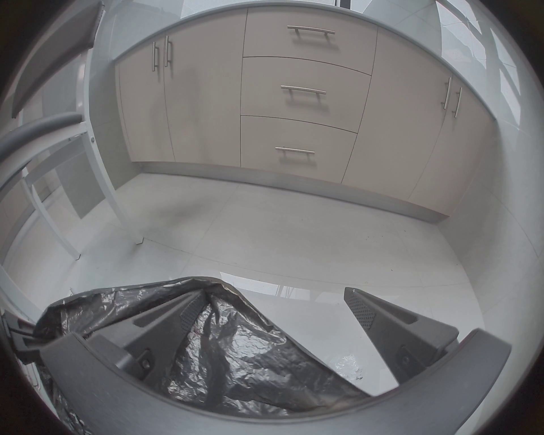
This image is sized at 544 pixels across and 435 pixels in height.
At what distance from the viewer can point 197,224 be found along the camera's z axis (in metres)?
0.50

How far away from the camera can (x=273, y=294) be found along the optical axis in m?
0.34

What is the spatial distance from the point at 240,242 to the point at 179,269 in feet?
0.66

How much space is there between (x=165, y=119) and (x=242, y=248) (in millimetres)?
697

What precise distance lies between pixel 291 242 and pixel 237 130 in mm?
480

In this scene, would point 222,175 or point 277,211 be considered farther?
point 222,175

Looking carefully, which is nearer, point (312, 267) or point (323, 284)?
point (323, 284)

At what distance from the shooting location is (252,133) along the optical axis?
20.85 inches

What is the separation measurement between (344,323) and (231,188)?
0.69 meters

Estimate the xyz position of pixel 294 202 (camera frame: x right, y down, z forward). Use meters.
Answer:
(0.099, -0.068, 0.653)

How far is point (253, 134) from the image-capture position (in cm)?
53.3

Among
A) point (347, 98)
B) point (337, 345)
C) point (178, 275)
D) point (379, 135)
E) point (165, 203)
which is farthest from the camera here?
point (165, 203)

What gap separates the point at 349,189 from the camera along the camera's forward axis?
65.6 centimetres

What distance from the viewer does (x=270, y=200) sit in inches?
25.67

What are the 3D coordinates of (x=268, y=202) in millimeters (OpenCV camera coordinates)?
(-17, -69, 640)

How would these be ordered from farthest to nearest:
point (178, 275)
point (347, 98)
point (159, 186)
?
point (159, 186), point (347, 98), point (178, 275)

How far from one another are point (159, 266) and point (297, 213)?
1.725ft

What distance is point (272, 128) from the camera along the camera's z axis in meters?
0.51

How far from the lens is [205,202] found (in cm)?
60.1

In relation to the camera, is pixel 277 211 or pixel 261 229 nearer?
pixel 261 229

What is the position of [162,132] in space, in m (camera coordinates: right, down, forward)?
(-0.542, -0.424, 0.555)

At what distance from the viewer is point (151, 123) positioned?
526 millimetres

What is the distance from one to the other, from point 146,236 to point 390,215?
43.98 inches
